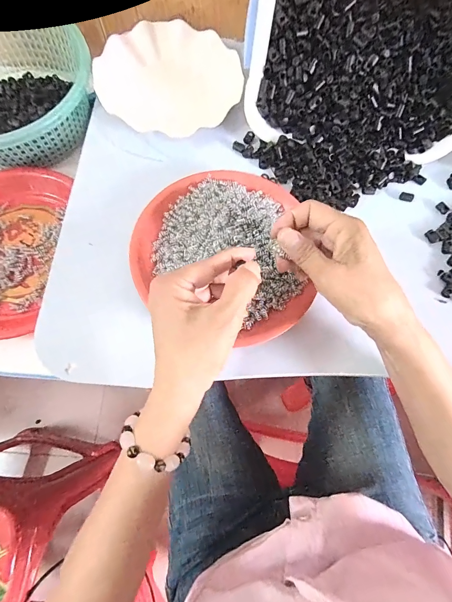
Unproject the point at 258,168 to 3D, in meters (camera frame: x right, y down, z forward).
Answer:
(0.040, -0.163, 0.390)

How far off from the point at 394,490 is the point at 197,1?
0.674 m

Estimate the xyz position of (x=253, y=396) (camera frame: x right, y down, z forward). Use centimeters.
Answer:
(7.9, 27.7, 92.8)

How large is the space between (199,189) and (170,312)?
18.0cm

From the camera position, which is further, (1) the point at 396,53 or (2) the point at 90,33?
(2) the point at 90,33

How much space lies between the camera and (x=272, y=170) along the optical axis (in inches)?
15.36

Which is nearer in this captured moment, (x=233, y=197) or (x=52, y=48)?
(x=233, y=197)

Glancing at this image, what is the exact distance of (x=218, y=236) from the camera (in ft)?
1.074

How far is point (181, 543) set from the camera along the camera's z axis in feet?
1.285

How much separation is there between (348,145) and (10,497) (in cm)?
71.4

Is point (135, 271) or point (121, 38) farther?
point (121, 38)

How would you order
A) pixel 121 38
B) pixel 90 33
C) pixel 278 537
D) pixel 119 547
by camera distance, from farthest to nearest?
pixel 90 33
pixel 121 38
pixel 278 537
pixel 119 547

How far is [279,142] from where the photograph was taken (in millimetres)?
386

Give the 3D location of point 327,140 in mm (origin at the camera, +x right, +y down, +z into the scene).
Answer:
(118, -188, 371)

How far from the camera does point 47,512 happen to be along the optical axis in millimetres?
552

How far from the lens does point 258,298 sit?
0.329 m

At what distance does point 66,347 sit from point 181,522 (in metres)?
0.275

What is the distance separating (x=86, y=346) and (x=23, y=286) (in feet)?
0.491

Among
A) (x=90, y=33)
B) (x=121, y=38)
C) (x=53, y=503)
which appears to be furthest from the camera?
(x=53, y=503)

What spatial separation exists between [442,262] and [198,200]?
28.7 cm

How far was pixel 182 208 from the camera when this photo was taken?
1.143 ft

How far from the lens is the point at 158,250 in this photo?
13.30 inches

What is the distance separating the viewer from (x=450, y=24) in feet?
1.050
